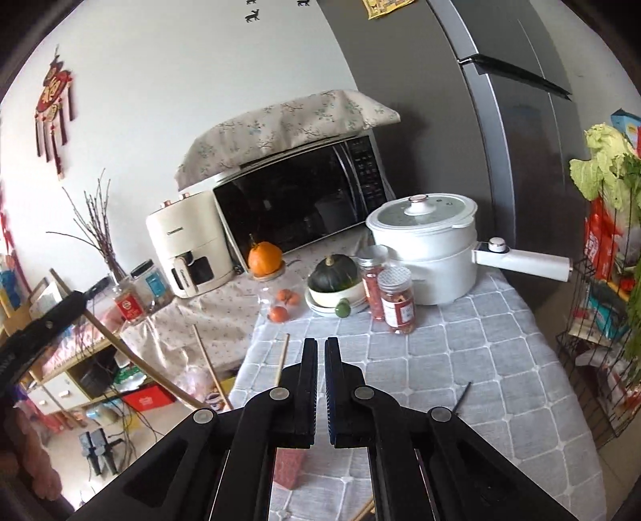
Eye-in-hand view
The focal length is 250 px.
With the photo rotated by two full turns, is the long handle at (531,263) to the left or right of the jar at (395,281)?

right

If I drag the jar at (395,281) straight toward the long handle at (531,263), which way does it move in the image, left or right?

right

